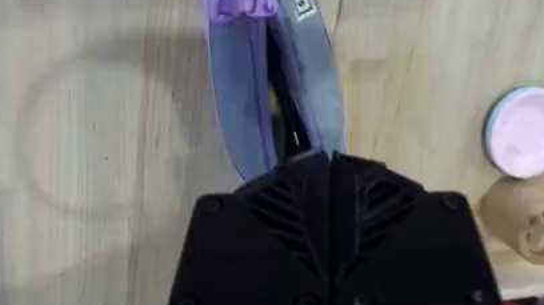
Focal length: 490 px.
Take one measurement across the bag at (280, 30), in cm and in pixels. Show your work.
True size ≈ 7.6 cm
Edges: (208, 46), (323, 22)
Apparent size = √((323 − 208)² + (46 − 22)²) = 117 px
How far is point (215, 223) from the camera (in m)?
0.14
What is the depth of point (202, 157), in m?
0.37
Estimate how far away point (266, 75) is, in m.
0.28
